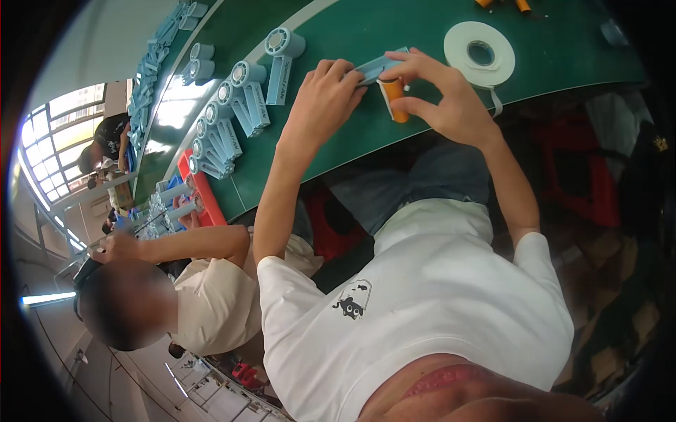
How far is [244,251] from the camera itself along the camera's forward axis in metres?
0.475

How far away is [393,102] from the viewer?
225mm

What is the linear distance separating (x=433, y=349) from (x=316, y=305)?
0.195 m

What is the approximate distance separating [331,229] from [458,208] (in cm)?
52.6

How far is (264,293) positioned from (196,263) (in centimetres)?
58.4

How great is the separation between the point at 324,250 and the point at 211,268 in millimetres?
488

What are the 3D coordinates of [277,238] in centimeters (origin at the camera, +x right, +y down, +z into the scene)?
(-11.3, 4.2, 35.0)

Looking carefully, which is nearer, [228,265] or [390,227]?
[228,265]

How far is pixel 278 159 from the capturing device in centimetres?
27.7

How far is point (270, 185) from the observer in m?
0.303

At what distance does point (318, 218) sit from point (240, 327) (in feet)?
1.821

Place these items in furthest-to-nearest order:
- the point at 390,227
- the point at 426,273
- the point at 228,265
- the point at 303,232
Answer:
1. the point at 303,232
2. the point at 390,227
3. the point at 228,265
4. the point at 426,273

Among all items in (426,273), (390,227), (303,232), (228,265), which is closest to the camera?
(426,273)

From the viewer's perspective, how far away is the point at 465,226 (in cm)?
44.0

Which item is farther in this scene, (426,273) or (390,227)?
(390,227)

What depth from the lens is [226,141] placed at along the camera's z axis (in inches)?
16.63

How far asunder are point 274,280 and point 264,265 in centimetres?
4.2

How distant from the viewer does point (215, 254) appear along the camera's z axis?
40.8 cm

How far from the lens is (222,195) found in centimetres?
55.5

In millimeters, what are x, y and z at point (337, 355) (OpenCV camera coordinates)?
(-9, 169, 218)

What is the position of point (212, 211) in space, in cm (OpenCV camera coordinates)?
(-39.5, -0.4, 55.8)

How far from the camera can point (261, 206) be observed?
0.329 m

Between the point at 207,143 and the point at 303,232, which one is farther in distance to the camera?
the point at 303,232
